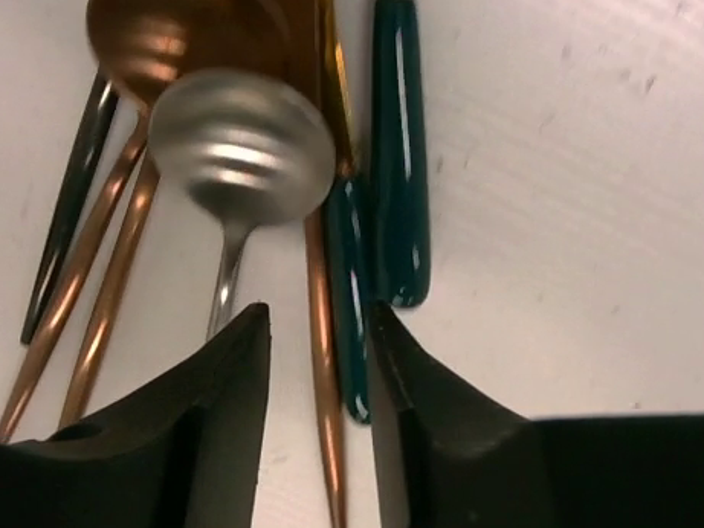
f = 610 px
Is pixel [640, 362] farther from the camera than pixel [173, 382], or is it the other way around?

Pixel [640, 362]

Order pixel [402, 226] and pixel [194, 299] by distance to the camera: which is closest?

Pixel [402, 226]

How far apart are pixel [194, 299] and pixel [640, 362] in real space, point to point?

140 millimetres

